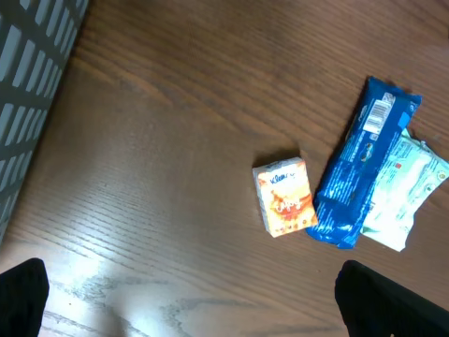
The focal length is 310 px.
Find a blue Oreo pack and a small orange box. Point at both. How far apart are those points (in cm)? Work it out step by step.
Blue Oreo pack: pixel (388, 107), depth ≈ 31.8 cm
Small orange box: pixel (280, 177), depth ≈ 31.2 cm
Difference across the image ≈ 13.8 cm
Depth difference = 31.8 - 31.2 = 0.6 cm
Distance = √(difference across the image² + depth difference²) = √(13.8² + 0.6²) = 13.8 cm
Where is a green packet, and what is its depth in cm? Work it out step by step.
Location: (413, 171)
Opposite edges: (375, 239), (430, 150)
Size in the image = √((430 - 375)² + (239 - 150)²) = 105 px
Real size ≈ 11.5 cm
Distance from the camera = focal length · real size / size in the image = 310 · 11.5 / 105 = 34.0 cm
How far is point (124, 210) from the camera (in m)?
0.323
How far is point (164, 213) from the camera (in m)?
0.330
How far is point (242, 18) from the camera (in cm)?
31.8
